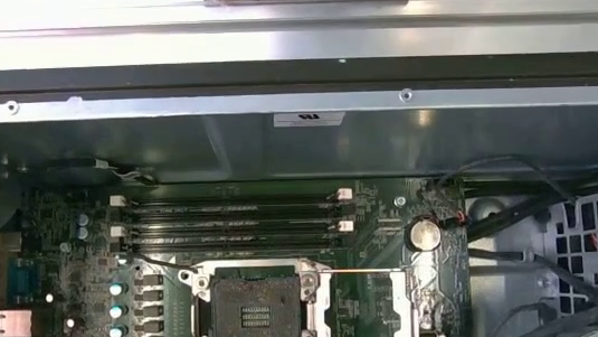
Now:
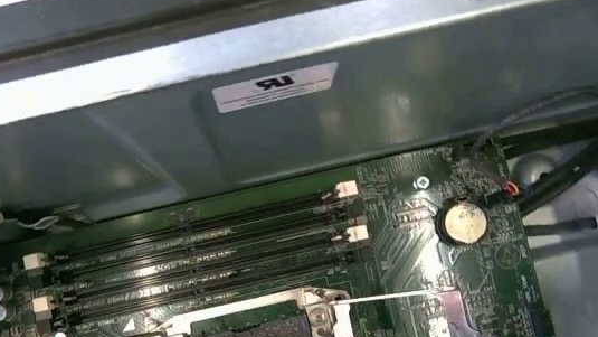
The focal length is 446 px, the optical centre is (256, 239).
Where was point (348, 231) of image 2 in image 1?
[340, 223]
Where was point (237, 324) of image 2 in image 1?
[249, 275]
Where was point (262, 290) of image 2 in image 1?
[271, 254]
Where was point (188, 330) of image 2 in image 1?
[213, 272]
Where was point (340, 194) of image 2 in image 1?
[339, 196]
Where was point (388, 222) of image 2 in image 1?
[370, 224]
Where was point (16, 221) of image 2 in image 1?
[114, 169]
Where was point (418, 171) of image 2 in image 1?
[399, 192]
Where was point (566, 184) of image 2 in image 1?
[506, 223]
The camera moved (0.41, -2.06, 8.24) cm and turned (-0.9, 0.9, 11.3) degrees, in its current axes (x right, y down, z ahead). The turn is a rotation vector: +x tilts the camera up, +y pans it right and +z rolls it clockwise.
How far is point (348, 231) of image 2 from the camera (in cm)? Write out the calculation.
Match in image 1: (340, 223)
Lens distortion: small
With the camera's turn undone = (340, 223) rotated by (0.9, -0.9, -11.3) degrees = (327, 201)
Parallax in y = 201 - 231 = -30 px
Pixels from centre = 201 - 239 = -38 px
Depth = (focal length * move down - pixels from centre * move ahead) / parallax = (446 * (-2.06) - (-38) * 8.24) / (-30) = (-918.76 - (-313.12)) / (-30) = -605.64 / (-30) = 20.2 cm
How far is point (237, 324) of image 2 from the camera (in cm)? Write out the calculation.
Match in image 1: (249, 275)
Lens distortion: small
With the camera's turn undone = (249, 275) rotated by (0.9, -0.9, -11.3) degrees = (249, 269)
Parallax in y = 269 - 324 = -55 px
Pixels from centre = 269 - 239 = 30 px
Depth = (focal length * move down - pixels from centre * move ahead) / parallax = (446 * (-2.06) - 30 * 8.24) / (-55) = (-918.76 - 247.2) / (-55) = -1165.96 / (-55) = 21.2 cm
